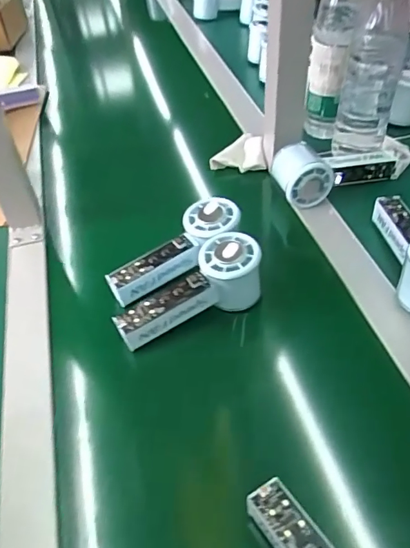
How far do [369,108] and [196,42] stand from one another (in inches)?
21.82

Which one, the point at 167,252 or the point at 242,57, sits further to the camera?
the point at 242,57

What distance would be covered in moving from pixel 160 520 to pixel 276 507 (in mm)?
812

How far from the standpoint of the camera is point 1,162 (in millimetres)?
489

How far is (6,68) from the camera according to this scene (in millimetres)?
900

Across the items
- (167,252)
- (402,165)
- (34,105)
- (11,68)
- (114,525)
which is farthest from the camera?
(114,525)

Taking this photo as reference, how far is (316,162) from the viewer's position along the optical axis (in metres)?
0.518

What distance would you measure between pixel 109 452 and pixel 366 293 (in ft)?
2.537

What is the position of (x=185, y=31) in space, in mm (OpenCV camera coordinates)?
(-42, -506, 1002)

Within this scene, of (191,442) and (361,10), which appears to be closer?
(361,10)

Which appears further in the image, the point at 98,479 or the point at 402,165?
the point at 98,479

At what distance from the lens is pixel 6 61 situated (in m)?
0.889

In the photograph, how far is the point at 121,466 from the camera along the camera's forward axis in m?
1.037

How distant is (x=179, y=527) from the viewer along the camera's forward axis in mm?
983

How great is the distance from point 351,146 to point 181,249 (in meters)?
0.294

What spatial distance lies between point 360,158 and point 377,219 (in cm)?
10.2

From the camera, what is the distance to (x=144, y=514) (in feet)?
3.262

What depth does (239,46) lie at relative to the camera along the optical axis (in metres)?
1.027

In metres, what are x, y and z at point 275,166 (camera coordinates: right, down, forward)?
(0.087, -0.132, 0.580)

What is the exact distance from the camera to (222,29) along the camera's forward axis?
41.13 inches

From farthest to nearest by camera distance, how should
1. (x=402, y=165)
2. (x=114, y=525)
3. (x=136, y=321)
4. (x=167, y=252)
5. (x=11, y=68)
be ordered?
(x=114, y=525) → (x=11, y=68) → (x=402, y=165) → (x=167, y=252) → (x=136, y=321)

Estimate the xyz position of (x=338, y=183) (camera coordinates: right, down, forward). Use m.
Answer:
(0.160, -0.107, 0.563)

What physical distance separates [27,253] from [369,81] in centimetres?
43.1
